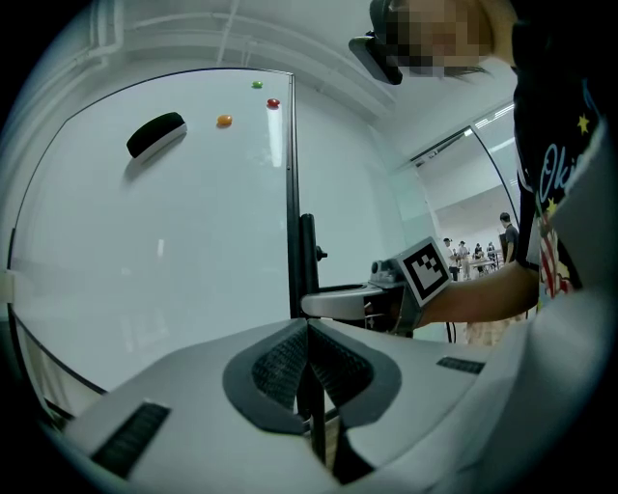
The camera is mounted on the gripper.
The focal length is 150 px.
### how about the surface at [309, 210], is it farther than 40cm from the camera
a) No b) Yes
b)

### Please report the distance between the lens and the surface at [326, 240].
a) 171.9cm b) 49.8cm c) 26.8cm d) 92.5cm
d)

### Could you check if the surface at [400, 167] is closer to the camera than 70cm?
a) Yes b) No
b)

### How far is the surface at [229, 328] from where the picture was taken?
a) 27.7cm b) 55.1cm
b)

